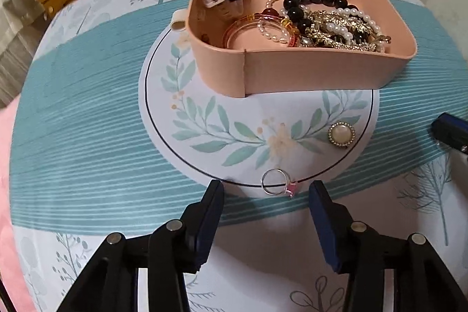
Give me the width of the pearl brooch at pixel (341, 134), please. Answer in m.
0.020 m or so.

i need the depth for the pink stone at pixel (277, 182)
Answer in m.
Around 0.131 m.

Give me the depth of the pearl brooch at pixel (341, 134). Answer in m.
Roughly 0.143 m from the viewpoint.

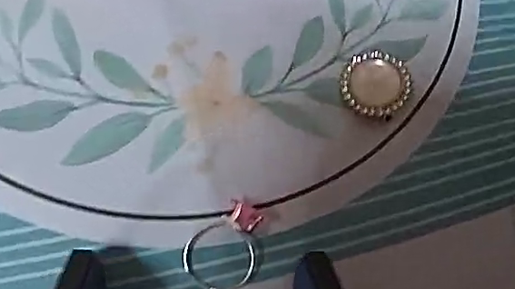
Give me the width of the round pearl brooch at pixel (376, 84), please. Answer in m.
0.020 m or so.

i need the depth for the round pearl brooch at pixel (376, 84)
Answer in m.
Around 0.145 m.

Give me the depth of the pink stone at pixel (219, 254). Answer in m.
Roughly 0.131 m from the viewpoint.

